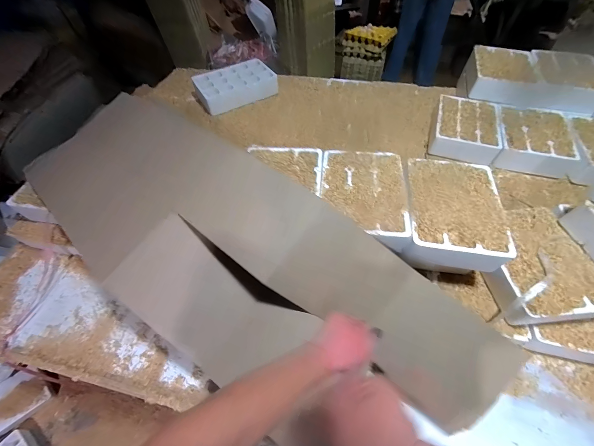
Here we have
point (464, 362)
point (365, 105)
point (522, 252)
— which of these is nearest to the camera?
point (464, 362)

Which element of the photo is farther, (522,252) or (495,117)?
(495,117)

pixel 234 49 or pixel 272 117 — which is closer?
pixel 272 117

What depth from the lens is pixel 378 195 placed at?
571 millimetres

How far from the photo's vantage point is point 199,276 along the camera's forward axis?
569mm

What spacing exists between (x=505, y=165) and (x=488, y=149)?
0.078 m

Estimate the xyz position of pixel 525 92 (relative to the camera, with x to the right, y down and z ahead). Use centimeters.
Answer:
(70.7, -40.5, 81.1)

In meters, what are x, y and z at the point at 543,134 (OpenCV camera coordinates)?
(0.705, -0.253, 0.747)

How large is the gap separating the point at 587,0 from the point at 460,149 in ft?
5.407

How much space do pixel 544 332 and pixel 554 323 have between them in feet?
0.099

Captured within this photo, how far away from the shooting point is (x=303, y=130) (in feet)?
3.113

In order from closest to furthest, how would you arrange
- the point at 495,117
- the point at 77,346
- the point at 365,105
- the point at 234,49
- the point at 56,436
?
the point at 77,346
the point at 495,117
the point at 365,105
the point at 56,436
the point at 234,49

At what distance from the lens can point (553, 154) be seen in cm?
71.6

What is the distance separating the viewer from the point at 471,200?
1.779ft

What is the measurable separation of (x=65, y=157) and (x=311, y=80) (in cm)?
92.0

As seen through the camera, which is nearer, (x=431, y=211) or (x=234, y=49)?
(x=431, y=211)

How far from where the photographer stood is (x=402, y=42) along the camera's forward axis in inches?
88.50

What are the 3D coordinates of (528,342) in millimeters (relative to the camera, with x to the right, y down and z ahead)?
(469, 241, 531)

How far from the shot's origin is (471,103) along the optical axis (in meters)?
0.871

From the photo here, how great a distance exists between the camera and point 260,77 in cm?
102.2

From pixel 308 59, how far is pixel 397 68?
1109mm

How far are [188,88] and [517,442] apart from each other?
1.483m

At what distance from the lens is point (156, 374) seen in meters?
0.575
